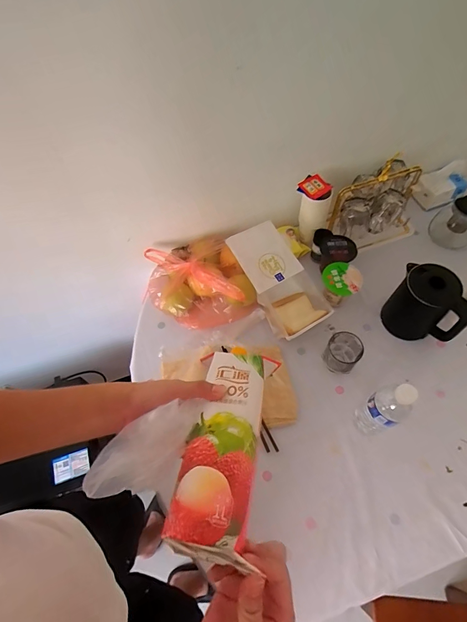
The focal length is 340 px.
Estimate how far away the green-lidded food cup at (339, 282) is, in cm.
84.5
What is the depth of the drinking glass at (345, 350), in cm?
77.2
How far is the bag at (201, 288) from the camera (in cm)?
85.6
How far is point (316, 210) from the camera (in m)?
0.87
